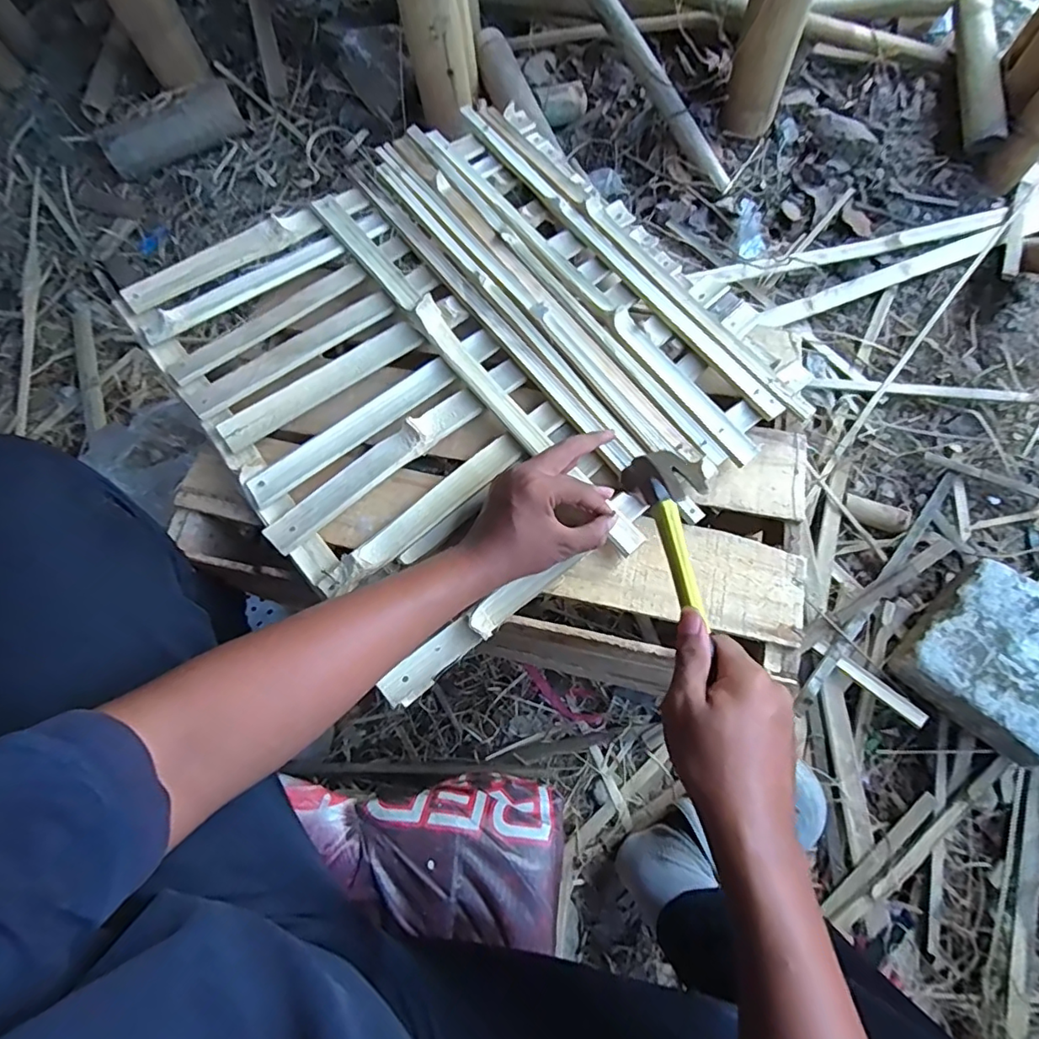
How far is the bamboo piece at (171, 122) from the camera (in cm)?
105.8
